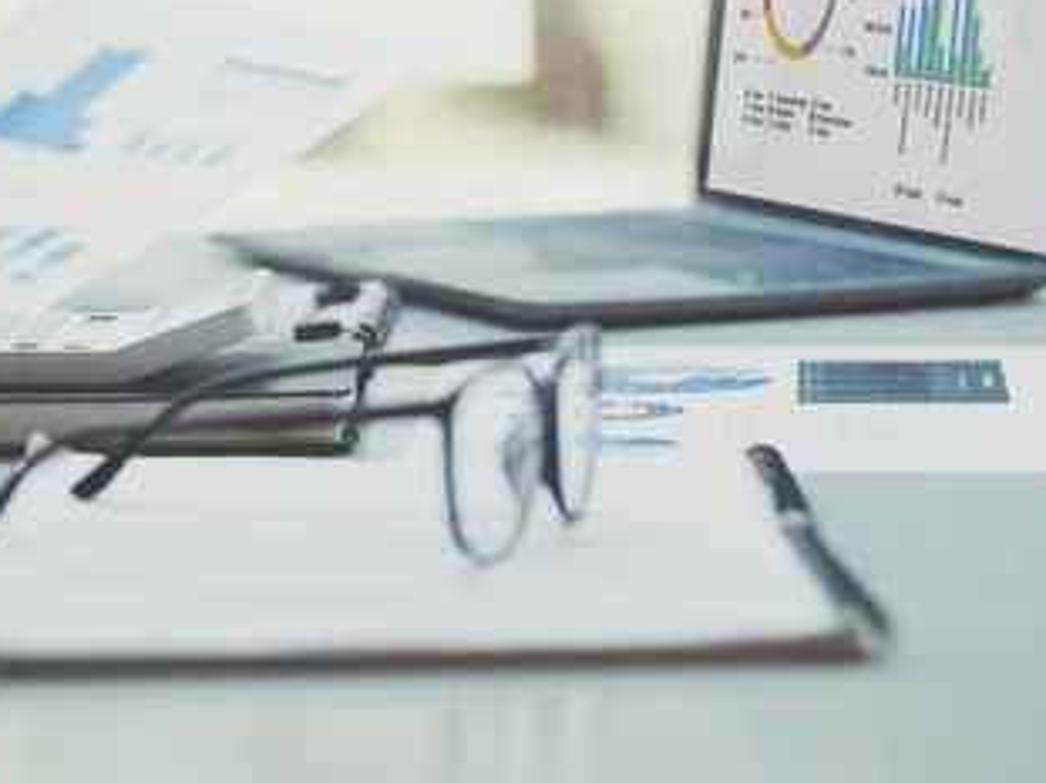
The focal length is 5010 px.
Question: How far from the camera would you say the eyeglasses is?
Answer: 1.25 m

Question: I'd like the distance from the camera to point (839,52).
Answer: 1.62 m

Question: At what distance from the camera does the paper with chart at pixel (109,132) appear?
Answer: 1.55 m

Question: Has the notebook at pixel (395,572) got more than 3 m of space between it and the camera?
Answer: No

Question: Please report the distance between the lens and the calculator.
Answer: 1.33 m

Question: Please report the distance between the lens and the laptop.
Answer: 1.61 m

